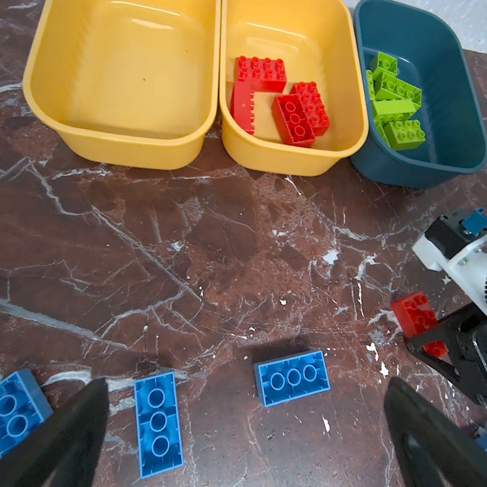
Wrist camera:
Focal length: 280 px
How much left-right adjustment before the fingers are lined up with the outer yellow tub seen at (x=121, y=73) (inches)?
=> left: 5.6 in
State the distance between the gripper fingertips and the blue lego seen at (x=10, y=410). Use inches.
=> 8.6 in
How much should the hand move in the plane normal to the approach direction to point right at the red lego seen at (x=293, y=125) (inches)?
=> right: 2.4 in, then up: 1.9 in
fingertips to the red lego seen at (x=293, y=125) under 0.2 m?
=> nope
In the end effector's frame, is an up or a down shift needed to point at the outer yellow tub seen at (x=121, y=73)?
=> up
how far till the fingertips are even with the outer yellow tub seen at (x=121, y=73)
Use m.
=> 0.314 m
